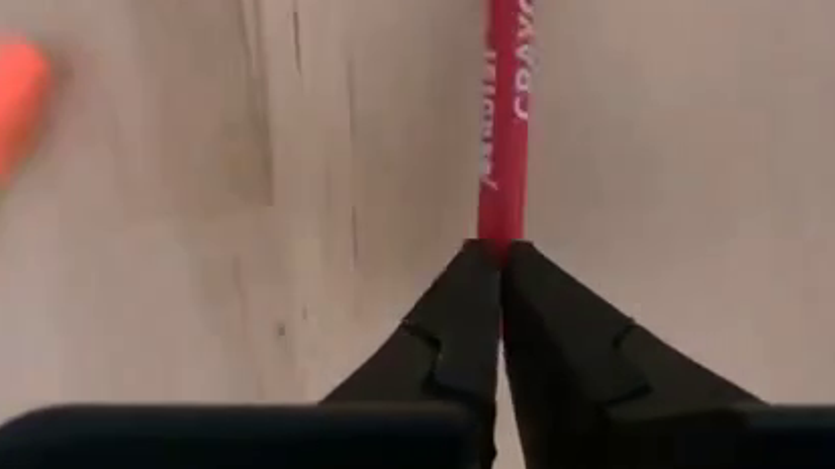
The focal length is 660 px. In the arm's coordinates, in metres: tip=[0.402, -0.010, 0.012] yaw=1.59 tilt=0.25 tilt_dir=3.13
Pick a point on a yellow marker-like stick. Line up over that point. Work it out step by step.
Yellow marker-like stick: pixel (5, 91)
Where the gripper would land: (496, 242)
Offset right in the picture ~ -0.087 m
Offset up in the picture ~ 0.029 m
Picture right, in the arm's axes = (cos(yaw), sin(yaw)) = (cos(1.59), sin(1.59)) = (-0.019, 1.000)
Picture up, in the arm's axes = (-sin(yaw), cos(yaw)) = (-1.000, -0.019)
Move = offset right * picture right + offset up * picture up = -0.087 * (-0.019, 1.000) + 0.029 * (-1.000, -0.019) = (-0.027, -0.088) m
Target = tip + move = (0.402, -0.010) + (-0.027, -0.088) = (0.375, -0.098) m
Distance to move = sqrt((-0.027)**2 + (-0.088)**2) = 0.092 m
Lined up before moving (within 0.02 m)? 0.092 >= 0.02, so no
